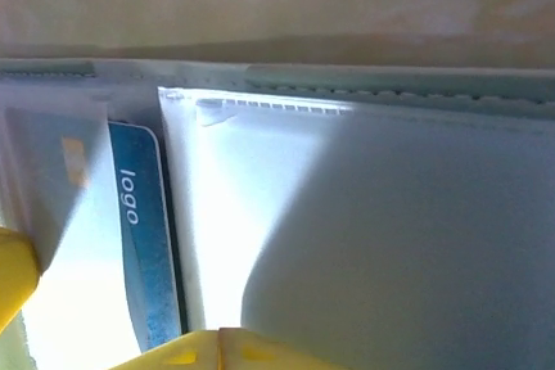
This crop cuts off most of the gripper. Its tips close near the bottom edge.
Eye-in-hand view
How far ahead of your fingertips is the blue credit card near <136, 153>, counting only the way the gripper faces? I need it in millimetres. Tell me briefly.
Approx. 15 millimetres.
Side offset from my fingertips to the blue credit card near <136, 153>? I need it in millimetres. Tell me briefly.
It's 15 millimetres to the left.
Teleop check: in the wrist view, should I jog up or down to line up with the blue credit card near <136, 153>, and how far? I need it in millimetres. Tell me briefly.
Go 34 millimetres up.
